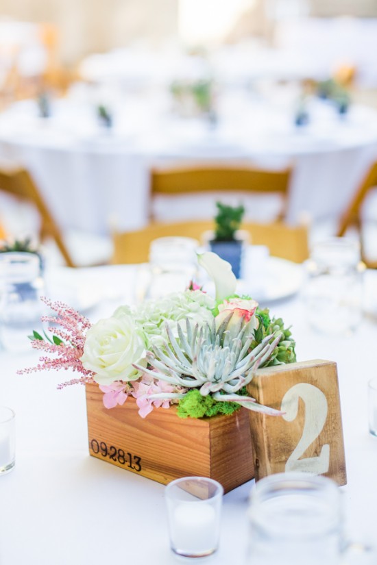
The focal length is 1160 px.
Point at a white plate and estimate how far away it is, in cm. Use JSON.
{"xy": [273, 281], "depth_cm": 195.2}
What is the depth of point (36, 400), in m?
1.463
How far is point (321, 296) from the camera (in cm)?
182.6
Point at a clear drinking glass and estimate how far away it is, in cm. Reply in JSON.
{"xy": [334, 286], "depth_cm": 183.6}
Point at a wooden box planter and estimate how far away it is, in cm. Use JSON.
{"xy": [171, 442], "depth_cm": 122.2}
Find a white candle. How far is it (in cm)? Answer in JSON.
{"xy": [195, 528], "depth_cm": 109.9}
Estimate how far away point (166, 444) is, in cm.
122.7
